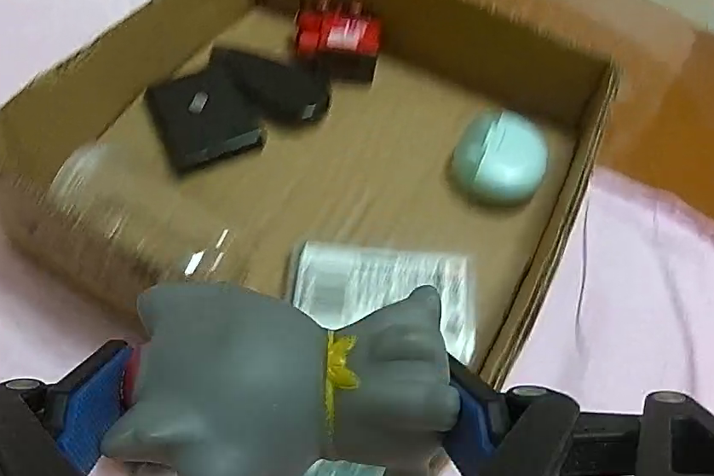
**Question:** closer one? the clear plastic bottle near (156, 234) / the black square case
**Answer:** the clear plastic bottle

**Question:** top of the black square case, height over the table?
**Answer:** around 3.1 cm

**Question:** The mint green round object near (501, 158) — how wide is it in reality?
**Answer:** around 5.0 cm

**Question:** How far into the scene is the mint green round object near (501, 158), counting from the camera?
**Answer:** around 32.0 cm

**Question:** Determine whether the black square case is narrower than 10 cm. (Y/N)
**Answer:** Y

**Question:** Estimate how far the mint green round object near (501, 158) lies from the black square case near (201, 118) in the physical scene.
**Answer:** around 16.3 cm

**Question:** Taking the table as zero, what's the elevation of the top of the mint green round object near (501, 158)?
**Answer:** around 3.8 cm

